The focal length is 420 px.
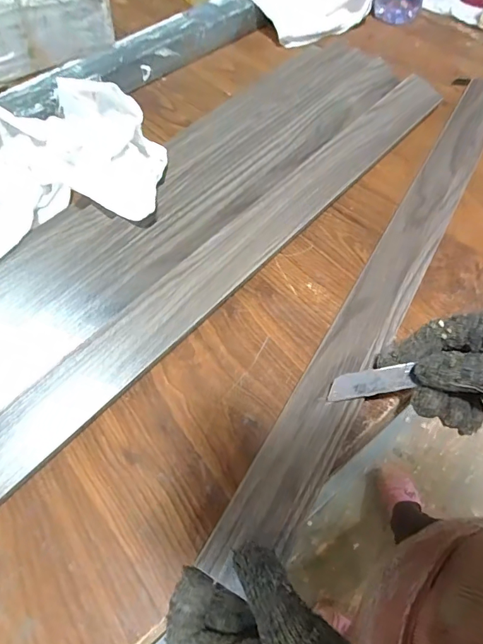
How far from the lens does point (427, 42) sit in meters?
0.68

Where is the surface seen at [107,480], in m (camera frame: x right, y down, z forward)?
(-0.100, 0.120, 0.305)

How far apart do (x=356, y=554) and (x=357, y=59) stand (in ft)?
3.45

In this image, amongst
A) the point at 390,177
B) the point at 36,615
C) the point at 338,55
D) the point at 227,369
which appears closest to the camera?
the point at 36,615

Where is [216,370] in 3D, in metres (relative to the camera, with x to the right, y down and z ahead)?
(-0.021, 0.043, 0.356)

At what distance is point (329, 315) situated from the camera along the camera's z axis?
1.259ft

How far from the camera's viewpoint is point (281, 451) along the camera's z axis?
29.8 cm

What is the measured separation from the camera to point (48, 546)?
28.1 centimetres

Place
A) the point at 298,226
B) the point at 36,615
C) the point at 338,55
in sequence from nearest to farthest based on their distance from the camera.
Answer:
the point at 36,615
the point at 298,226
the point at 338,55

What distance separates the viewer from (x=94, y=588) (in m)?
0.27

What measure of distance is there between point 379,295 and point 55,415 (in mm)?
287

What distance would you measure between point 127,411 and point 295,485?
14.6cm

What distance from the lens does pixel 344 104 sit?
1.761 ft

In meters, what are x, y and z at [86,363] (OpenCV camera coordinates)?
(-0.126, 0.035, 0.340)

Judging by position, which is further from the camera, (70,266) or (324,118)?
(324,118)

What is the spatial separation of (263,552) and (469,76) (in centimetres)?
68.1

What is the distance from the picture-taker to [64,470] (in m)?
0.31

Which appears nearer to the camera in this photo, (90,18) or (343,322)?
(343,322)

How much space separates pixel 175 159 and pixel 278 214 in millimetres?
133

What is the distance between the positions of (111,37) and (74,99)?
0.956ft

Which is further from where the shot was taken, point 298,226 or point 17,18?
point 17,18

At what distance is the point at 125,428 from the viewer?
328 millimetres

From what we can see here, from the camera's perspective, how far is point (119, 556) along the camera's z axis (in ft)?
0.91
